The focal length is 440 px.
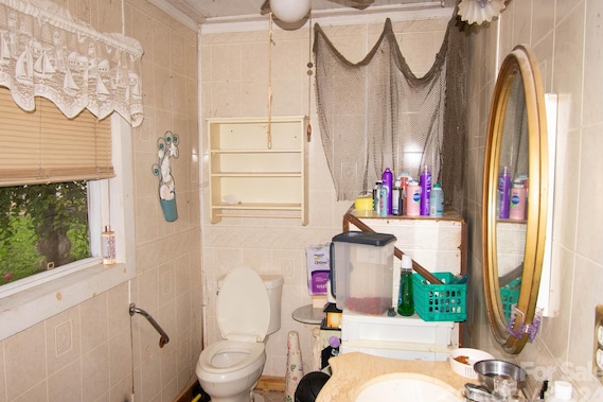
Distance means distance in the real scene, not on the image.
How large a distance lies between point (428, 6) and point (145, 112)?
1.76 m

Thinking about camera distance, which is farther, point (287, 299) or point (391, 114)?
point (287, 299)

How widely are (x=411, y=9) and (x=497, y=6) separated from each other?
1.37 m

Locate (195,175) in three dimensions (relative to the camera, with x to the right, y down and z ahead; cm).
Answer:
(-70, -17, 291)

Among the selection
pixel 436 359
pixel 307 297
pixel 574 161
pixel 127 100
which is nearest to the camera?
pixel 574 161

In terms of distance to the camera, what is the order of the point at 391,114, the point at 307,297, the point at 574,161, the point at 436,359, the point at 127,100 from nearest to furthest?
the point at 574,161 → the point at 436,359 → the point at 127,100 → the point at 391,114 → the point at 307,297

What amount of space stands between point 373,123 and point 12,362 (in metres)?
1.98

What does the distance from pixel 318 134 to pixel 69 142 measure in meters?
1.50

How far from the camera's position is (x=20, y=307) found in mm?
1554

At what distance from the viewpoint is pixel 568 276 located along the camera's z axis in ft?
3.22

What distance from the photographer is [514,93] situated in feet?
4.11

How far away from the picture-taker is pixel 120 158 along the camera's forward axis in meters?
2.11

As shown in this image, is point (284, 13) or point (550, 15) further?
point (284, 13)

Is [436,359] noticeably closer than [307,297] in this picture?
Yes

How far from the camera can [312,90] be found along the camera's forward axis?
282 cm

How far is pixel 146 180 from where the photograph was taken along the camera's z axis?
7.69ft

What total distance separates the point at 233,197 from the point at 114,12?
51.2 inches

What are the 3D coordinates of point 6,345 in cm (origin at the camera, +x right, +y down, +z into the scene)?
(-102, 50, 151)

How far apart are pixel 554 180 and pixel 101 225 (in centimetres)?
192

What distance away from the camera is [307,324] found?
2.67 m

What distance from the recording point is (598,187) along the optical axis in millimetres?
854

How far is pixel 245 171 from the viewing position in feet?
9.72

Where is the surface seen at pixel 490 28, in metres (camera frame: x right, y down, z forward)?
(0.76, -0.69, 1.78)
